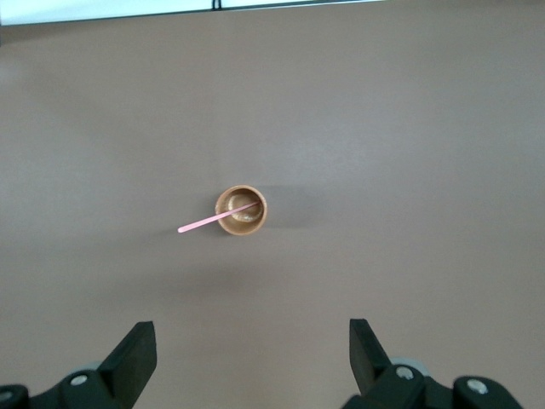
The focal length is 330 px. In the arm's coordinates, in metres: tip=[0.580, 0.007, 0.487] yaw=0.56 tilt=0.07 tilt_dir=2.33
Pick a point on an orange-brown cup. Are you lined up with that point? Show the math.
Orange-brown cup: at (243, 223)
Where the gripper would land: (270, 225)
Error right in the image: about -0.049 m
Error up in the image: about 0.008 m
Image right, in the arm's axes = (cos(yaw), sin(yaw)) = (cos(0.56), sin(0.56)) = (0.847, 0.531)
Image up, in the arm's axes = (-sin(yaw), cos(yaw)) = (-0.531, 0.847)
Move = error right * image right + error up * image up = -0.049 * (0.847, 0.531) + 0.008 * (-0.531, 0.847) = (-0.046, -0.019) m
New position = tip + move = (0.580, 0.007) + (-0.046, -0.019) = (0.534, -0.012) m
Length of the move = sqrt((-0.046)^2 + (-0.019)^2) = 0.050 m
Lined up (within 0.02 m)? 0.050 >= 0.02, so no
